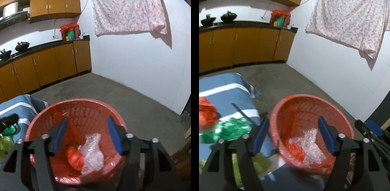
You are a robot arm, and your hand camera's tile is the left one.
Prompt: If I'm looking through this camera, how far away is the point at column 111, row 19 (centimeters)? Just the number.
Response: 99

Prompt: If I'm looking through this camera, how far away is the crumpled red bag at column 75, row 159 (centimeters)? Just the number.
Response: 28

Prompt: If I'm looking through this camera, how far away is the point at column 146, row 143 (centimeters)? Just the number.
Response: 7

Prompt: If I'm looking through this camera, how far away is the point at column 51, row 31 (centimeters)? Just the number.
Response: 150

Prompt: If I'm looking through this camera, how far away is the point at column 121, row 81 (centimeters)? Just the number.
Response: 146

